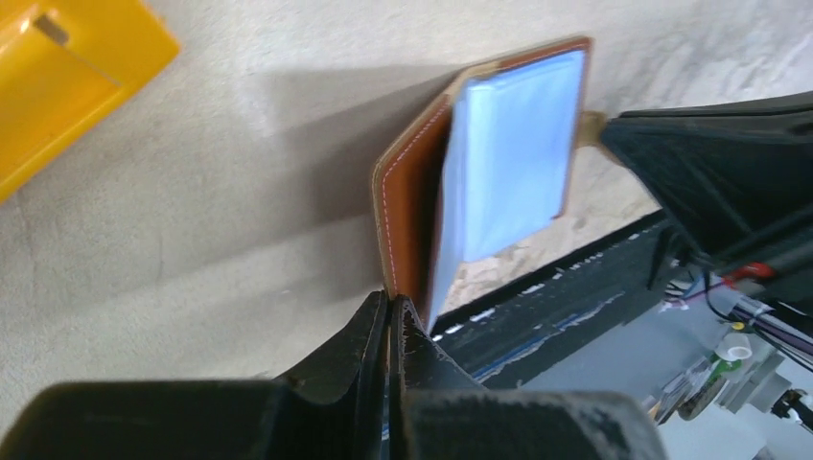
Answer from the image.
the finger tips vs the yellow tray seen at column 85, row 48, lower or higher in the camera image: Lower.
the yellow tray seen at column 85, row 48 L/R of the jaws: Left.
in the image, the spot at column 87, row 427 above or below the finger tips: Below.
